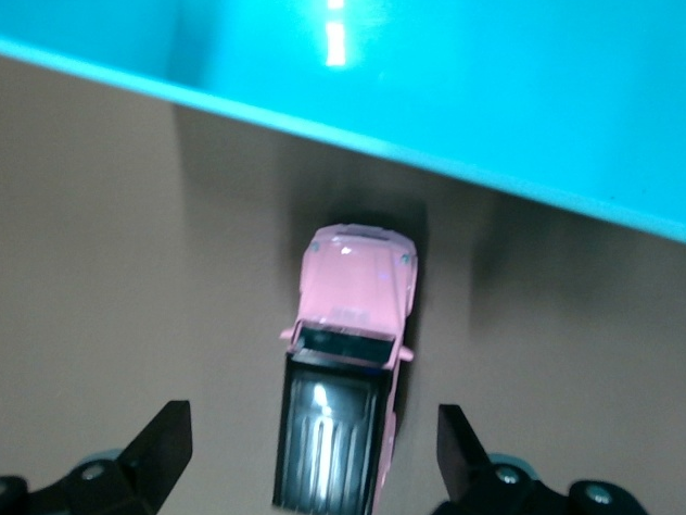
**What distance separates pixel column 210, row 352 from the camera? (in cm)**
It's about 23 centimetres away.

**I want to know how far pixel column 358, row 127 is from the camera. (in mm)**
The depth is 202 millimetres.

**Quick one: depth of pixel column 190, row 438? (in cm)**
It's about 15 centimetres away.

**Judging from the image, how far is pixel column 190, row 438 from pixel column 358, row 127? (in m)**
Approximately 0.15 metres.

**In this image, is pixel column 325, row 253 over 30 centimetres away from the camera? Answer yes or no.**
no

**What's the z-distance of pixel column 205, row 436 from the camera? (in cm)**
24 centimetres, roughly.

